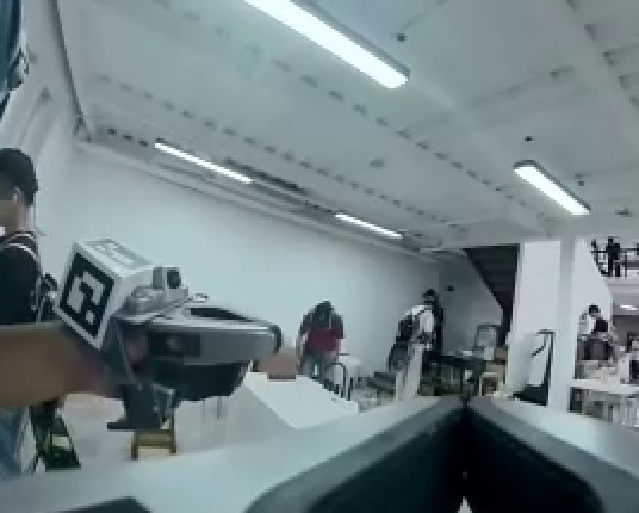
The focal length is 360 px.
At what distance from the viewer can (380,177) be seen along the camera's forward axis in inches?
169.52

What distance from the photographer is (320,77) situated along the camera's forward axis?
2.591m

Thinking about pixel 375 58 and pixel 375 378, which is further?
pixel 375 378

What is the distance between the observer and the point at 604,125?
74.89 inches

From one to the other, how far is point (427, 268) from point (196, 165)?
4163 millimetres

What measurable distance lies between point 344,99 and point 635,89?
216.5 centimetres

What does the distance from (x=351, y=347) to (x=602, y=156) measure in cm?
488.8

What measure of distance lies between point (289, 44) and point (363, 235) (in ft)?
13.391

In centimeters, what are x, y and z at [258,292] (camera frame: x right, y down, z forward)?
(-92.1, 53.5, 577.9)

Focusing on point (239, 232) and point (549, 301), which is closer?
point (549, 301)

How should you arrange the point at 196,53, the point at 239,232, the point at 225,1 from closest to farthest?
the point at 225,1
the point at 196,53
the point at 239,232

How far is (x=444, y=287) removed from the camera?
6.528 metres

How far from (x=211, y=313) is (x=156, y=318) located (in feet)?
0.166

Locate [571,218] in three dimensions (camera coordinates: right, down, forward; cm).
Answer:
(317.2, -47.1, 381.6)

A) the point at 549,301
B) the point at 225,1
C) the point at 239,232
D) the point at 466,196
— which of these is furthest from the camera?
the point at 239,232

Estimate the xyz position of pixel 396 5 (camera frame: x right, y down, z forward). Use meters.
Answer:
(0.314, -1.337, 1.665)

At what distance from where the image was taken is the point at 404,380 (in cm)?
500.3

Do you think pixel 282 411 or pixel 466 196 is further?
pixel 466 196

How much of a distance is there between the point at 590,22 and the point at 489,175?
2234mm

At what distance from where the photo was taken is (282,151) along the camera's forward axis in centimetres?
431.2

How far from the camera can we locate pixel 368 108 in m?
2.831

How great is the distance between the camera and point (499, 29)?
153.7cm

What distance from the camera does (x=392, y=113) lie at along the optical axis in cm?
278.6
